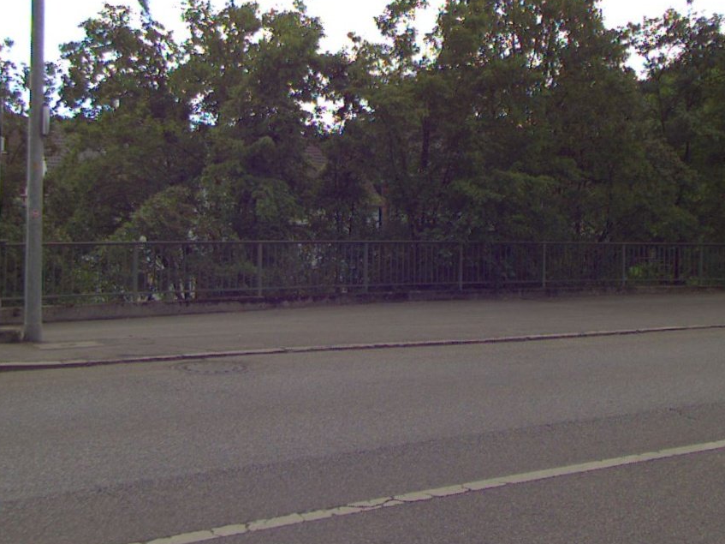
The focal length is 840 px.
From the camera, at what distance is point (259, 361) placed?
836 cm

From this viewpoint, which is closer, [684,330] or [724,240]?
[684,330]

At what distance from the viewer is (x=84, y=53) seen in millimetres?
21237

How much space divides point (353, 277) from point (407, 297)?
344 cm

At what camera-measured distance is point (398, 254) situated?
1910cm

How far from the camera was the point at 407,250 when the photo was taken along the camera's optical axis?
20.6 meters

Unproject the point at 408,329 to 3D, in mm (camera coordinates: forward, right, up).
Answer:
(10979, 581, -703)

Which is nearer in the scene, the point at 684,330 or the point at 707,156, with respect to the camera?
the point at 684,330

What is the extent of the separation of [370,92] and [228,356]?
1015 cm

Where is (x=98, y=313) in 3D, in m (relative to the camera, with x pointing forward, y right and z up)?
(13.87, -4.43, -0.68)

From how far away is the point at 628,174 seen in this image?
2211 cm

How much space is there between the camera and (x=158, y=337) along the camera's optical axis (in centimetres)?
980

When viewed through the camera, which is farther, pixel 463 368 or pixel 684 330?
pixel 684 330

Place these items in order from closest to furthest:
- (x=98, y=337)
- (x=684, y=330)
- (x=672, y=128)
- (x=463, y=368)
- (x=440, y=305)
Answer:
1. (x=463, y=368)
2. (x=98, y=337)
3. (x=684, y=330)
4. (x=440, y=305)
5. (x=672, y=128)

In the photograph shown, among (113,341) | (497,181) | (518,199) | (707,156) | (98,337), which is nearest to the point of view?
(113,341)

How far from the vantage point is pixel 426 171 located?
1930 cm

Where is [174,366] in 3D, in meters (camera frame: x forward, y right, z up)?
(8.10, -1.83, -0.87)

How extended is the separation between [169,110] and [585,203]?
40.8 feet

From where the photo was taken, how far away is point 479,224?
1897 centimetres

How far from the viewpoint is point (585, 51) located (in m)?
20.9

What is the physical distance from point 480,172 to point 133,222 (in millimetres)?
7617

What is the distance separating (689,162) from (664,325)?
1560 cm

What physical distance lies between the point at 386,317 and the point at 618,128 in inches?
469
